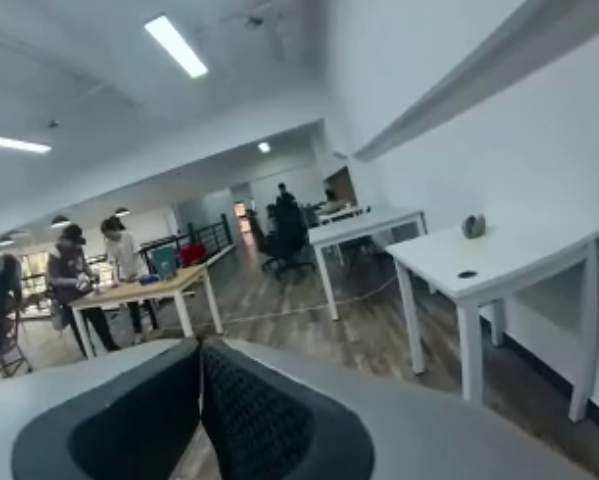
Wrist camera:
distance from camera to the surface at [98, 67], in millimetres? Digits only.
2711
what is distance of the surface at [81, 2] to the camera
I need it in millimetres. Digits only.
1662
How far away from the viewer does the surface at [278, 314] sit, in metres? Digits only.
3.359
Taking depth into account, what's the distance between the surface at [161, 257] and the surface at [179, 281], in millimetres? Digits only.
296
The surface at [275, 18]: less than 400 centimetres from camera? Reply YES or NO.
YES
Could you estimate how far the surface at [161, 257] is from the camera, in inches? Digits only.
99.6
